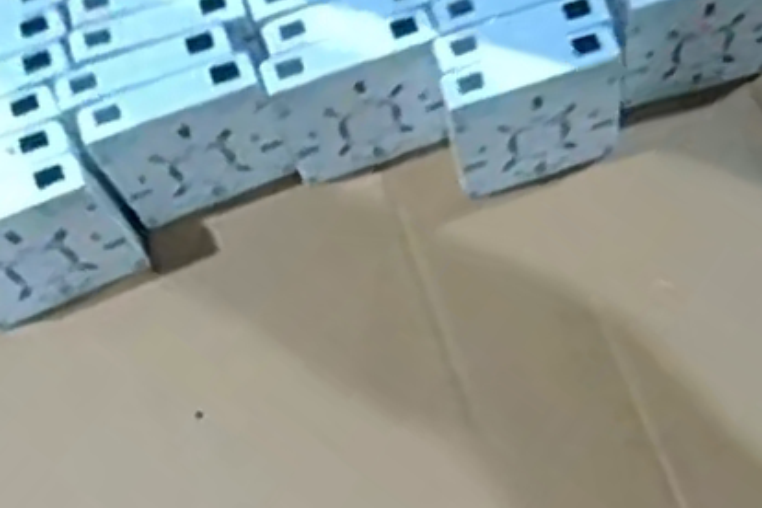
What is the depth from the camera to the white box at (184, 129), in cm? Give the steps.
Edge pixels: (95, 168), (269, 103)
Actual size across the view ~ 9.4 cm
Apparent size = sqrt((269 - 95)**2 + (168 - 103)**2) = 186 px
Focal length ~ 1070 px
Depth = focal length * actual size / apparent size = 1070 * 9.4 / 186 = 54.1 cm
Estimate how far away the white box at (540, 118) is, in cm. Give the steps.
Edge pixels: (443, 105), (621, 105)
Actual size across the view ~ 9.0 cm
Apparent size = 621 - 443 = 178 px
Depth = focal length * actual size / apparent size = 1070 * 9.0 / 178 = 54.1 cm
